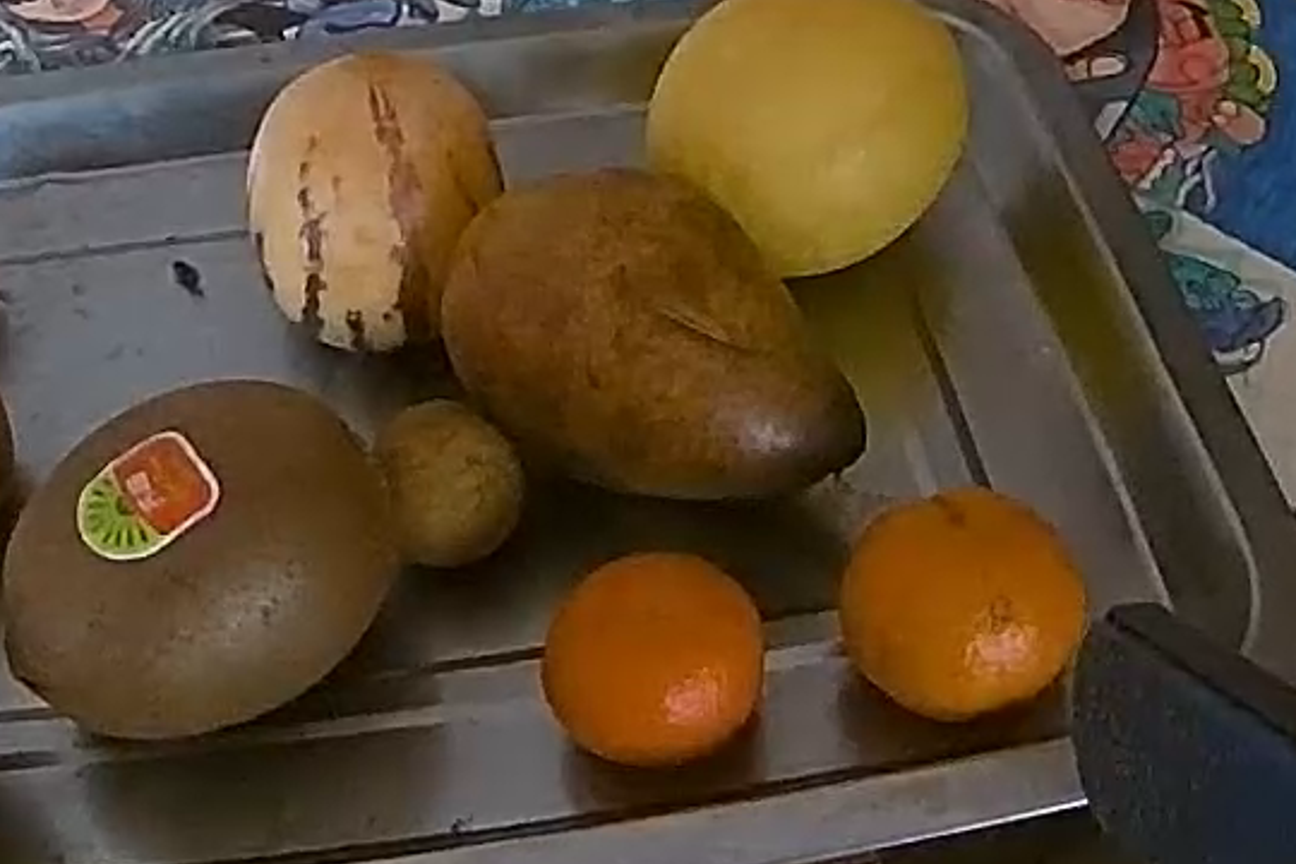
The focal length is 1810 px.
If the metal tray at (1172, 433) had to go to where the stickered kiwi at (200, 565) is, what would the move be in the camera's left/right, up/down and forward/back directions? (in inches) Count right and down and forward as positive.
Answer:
(-6.2, +0.5, -1.3)
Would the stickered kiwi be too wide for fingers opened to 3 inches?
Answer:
no
